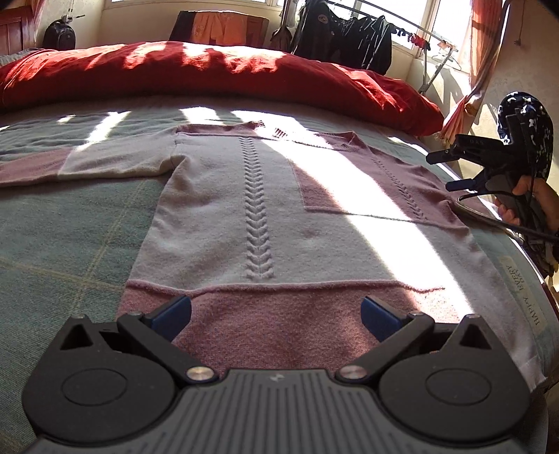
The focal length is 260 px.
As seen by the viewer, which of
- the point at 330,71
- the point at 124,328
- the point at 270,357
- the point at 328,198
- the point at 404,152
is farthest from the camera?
the point at 330,71

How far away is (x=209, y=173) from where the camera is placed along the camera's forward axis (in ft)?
0.96

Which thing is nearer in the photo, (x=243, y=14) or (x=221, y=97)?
(x=221, y=97)

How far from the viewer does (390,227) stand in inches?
11.15

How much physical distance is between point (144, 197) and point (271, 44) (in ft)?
6.43

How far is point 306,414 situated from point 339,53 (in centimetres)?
225.7

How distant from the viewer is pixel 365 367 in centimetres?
6.1

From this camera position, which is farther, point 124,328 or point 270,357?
point 270,357

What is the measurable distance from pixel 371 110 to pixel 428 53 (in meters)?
2.10

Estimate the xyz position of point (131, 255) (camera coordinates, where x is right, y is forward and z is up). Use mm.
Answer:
(-120, 191, -17)

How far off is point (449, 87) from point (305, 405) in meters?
2.56

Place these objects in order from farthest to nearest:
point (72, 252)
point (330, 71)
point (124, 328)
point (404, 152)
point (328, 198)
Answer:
point (330, 71) > point (404, 152) > point (328, 198) > point (72, 252) > point (124, 328)

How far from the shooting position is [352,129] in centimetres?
62.5

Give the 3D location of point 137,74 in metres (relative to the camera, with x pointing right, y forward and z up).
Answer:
(-0.376, 0.531, 0.435)

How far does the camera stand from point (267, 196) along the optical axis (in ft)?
0.91

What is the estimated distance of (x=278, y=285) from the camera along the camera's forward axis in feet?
0.64

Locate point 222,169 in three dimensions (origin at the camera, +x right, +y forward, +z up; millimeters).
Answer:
(-66, 306, 81)

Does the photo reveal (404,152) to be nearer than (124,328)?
No

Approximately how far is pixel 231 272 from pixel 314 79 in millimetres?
672

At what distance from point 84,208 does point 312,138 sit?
0.39 meters

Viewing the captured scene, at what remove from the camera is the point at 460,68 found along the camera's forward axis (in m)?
1.42

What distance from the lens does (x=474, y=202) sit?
1.497ft

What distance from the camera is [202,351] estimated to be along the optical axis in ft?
0.48
